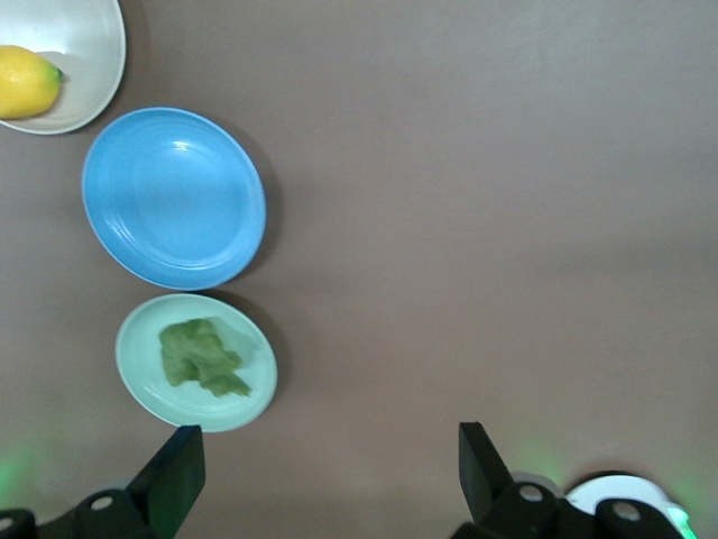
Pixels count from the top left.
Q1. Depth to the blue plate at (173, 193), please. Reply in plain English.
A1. The blue plate at (173, 193) lies at roughly 47.9 centimeters from the camera.

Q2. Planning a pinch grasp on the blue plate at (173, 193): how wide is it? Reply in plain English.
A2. The real-world width of the blue plate at (173, 193) is close to 20.0 centimeters.

